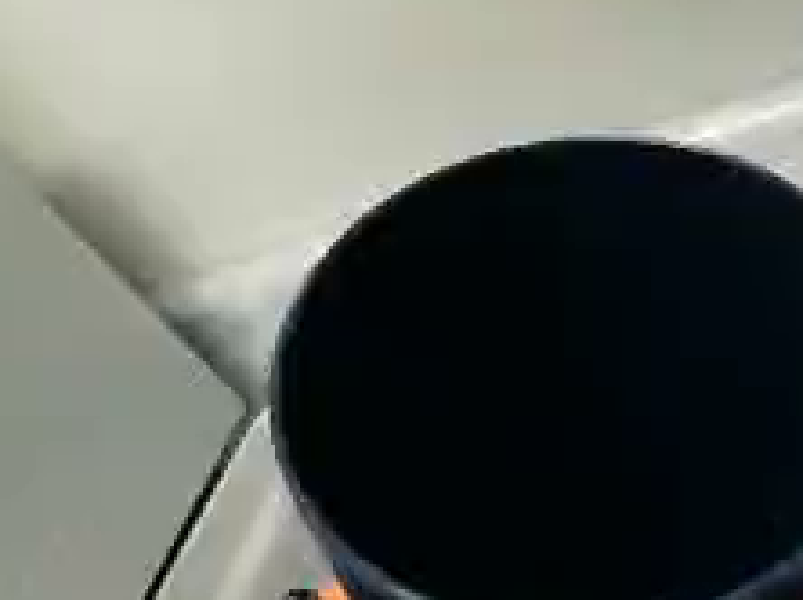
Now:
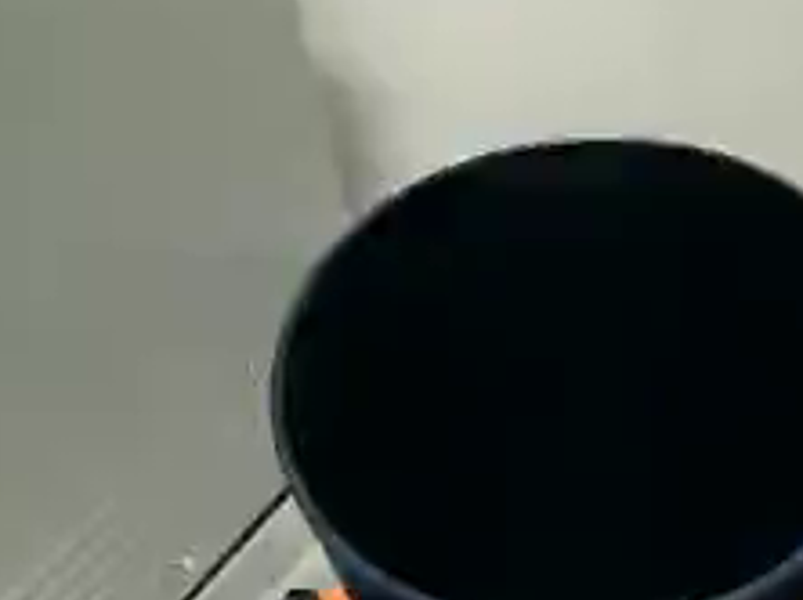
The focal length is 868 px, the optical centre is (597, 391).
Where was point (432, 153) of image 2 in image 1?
[186, 202]
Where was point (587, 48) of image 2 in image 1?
[250, 48]
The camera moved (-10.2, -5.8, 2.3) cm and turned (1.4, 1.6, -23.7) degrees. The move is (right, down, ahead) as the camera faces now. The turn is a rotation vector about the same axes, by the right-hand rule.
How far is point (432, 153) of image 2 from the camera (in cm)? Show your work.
Match in image 1: (186, 202)
Lens distortion: small
With the camera's turn undone = (186, 202) rotated by (-1.4, -1.6, 23.7) degrees = (267, 67)
Disparity in x = 267 - 432 = -165 px
Pixels from centre = 267 - 597 = -330 px
Depth = (focal length * move right - pixels from centre * move ahead) / disparity = (868 * (-10.2) - (-330) * 2.3) / (-165) = (-8853.6 - (-759)) / (-165) = -8094.6 / (-165) = 49.1 cm
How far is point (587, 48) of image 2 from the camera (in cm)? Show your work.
Match in image 1: (250, 48)
Lens distortion: small
With the camera's turn undone = (250, 48) rotated by (-1.4, -1.6, 23.7) degrees = (390, -46)
Disparity in x = 390 - 587 = -197 px
Pixels from centre = 390 - 597 = -207 px
Depth = (focal length * move right - pixels from centre * move ahead) / disparity = (868 * (-10.2) - (-207) * 2.3) / (-197) = (-8853.6 - (-476.1)) / (-197) = -8377.5 / (-197) = 42.5 cm
